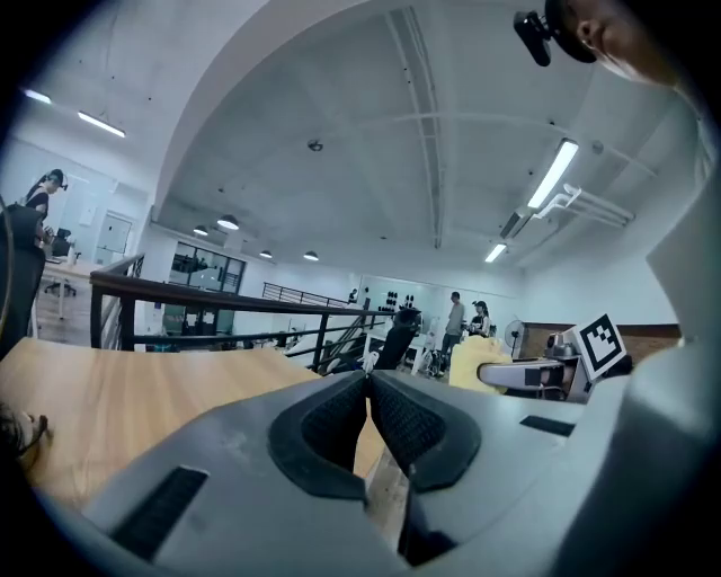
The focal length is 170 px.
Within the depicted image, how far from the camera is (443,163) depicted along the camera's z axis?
2.079 m

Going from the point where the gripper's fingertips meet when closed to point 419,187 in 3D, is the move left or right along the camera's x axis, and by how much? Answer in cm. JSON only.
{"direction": "right", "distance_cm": 108.7}

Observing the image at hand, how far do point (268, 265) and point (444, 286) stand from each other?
6.213 m

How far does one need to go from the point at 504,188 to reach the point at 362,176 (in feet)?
8.467

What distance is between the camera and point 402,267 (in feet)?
16.851

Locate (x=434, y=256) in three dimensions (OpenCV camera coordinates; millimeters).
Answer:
(2194, -963, 4976)

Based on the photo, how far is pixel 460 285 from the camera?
4660 millimetres

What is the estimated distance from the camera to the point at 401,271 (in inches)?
202.01

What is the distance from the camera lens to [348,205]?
3.993 m

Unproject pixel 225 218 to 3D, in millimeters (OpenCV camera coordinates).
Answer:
(-2901, -1476, 2892)

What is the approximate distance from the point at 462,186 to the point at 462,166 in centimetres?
48.1

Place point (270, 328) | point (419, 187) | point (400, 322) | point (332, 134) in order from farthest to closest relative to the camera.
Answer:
point (270, 328) > point (419, 187) > point (332, 134) > point (400, 322)

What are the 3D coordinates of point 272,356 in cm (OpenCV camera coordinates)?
(-47.3, 36.1, 79.2)

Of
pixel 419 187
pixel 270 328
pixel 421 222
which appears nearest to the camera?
pixel 419 187

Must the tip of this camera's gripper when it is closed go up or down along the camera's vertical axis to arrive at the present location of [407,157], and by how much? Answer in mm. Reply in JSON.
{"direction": "up", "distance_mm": 2165}

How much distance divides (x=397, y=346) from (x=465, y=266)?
14.844 ft

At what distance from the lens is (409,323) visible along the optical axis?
1373 millimetres

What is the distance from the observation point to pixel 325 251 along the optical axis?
5724 millimetres

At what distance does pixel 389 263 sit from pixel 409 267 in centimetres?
64.1

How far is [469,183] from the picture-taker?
7.786ft

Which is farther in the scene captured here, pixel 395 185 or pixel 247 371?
pixel 395 185

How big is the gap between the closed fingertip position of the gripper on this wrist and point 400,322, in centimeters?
127.6

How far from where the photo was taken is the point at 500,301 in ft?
14.020

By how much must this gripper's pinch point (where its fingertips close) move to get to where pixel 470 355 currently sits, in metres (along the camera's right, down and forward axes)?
(0.128, 0.033, 0.078)

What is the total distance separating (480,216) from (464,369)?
414.5 centimetres

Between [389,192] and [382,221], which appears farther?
[382,221]

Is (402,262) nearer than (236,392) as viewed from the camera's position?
No
